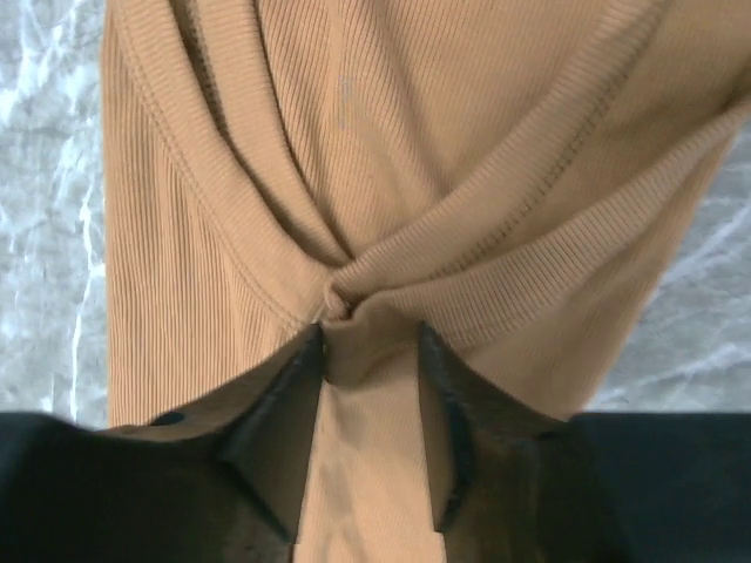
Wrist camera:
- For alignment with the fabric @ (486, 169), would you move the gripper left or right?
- My answer: right.
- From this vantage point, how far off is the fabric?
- Somewhere near 13.0 cm.
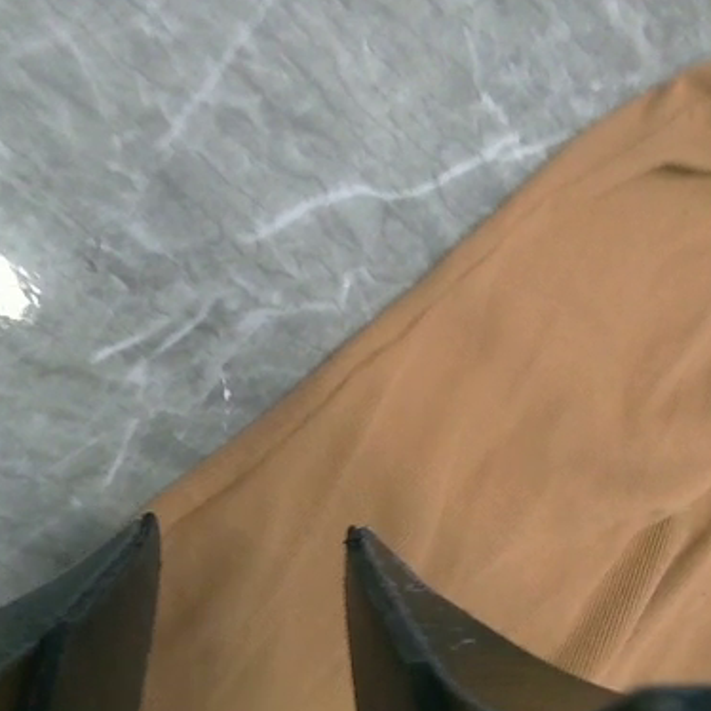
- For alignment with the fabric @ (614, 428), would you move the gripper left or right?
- My answer: right.
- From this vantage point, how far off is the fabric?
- Somewhere near 28.8 cm.
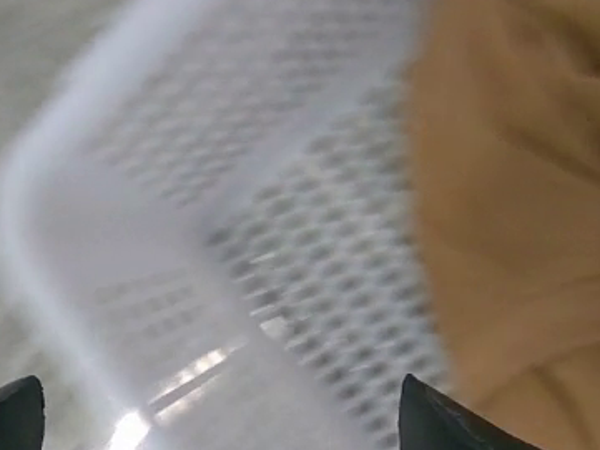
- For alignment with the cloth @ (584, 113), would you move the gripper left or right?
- My answer: right.
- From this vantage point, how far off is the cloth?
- Somewhere near 22.6 cm.
